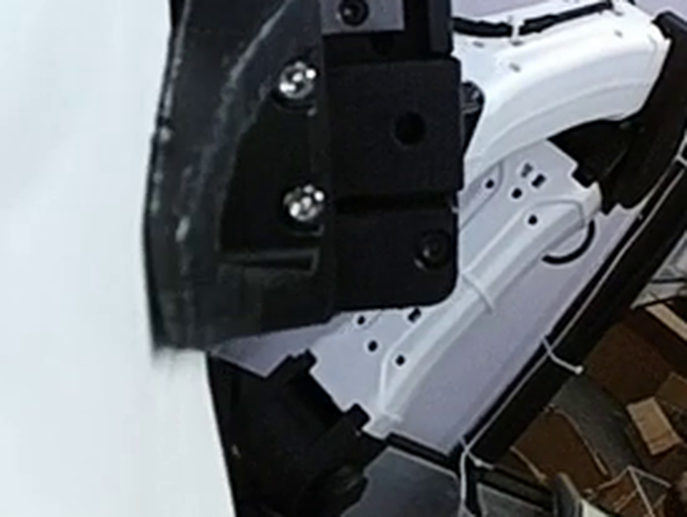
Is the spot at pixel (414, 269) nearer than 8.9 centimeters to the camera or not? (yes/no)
no
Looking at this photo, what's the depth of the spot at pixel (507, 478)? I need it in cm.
about 84.6 centimeters
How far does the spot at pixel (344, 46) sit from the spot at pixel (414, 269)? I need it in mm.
about 47 millimeters
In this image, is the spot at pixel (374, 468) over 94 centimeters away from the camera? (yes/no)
no
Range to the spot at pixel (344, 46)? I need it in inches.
about 6.7 inches
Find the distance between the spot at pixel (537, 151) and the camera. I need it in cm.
about 49.0 centimeters
